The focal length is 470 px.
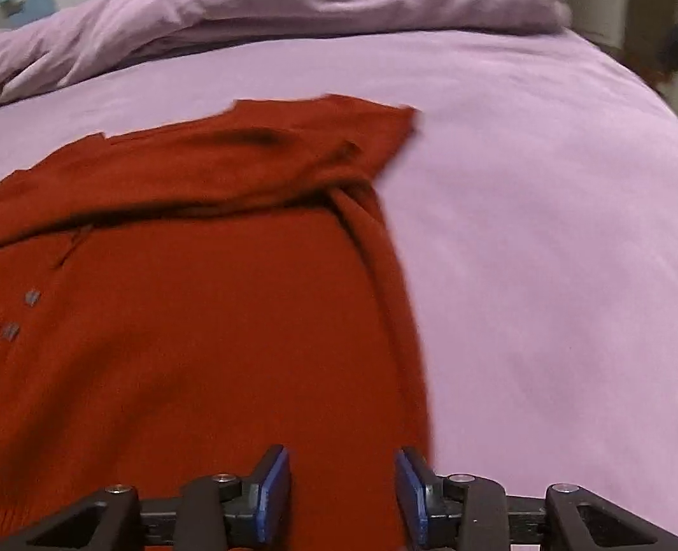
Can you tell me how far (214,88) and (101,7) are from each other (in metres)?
0.577

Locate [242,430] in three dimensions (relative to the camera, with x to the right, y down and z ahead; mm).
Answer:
(-38, 59, 173)

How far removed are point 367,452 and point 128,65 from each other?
101.0cm

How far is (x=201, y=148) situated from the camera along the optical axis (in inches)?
15.78

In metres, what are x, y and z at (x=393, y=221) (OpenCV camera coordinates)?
(0.034, -0.034, 0.294)

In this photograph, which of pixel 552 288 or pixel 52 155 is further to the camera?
pixel 52 155

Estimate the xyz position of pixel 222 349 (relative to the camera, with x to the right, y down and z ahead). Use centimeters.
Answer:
(-5.3, 3.3, 20.8)

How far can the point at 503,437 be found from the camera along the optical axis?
0.159 meters

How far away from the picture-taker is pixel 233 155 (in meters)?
0.383

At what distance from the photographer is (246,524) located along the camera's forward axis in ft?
0.272

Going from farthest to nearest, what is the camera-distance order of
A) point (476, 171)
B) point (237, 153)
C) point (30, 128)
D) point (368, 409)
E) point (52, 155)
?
1. point (30, 128)
2. point (52, 155)
3. point (237, 153)
4. point (476, 171)
5. point (368, 409)

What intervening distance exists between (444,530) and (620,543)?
0.036 m

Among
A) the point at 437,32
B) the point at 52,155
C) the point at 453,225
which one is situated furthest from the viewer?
the point at 437,32

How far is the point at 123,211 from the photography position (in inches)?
12.60

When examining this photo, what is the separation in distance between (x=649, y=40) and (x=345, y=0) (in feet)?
9.505

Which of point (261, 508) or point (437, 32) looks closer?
point (261, 508)

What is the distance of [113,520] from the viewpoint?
6.9cm

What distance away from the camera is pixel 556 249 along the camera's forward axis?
251mm

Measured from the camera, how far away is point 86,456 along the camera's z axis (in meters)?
0.171

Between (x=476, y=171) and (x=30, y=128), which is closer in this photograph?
(x=476, y=171)

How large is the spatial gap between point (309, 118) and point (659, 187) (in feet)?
1.012

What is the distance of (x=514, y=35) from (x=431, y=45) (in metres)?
0.201

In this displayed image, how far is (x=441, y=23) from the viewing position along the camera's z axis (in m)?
0.770
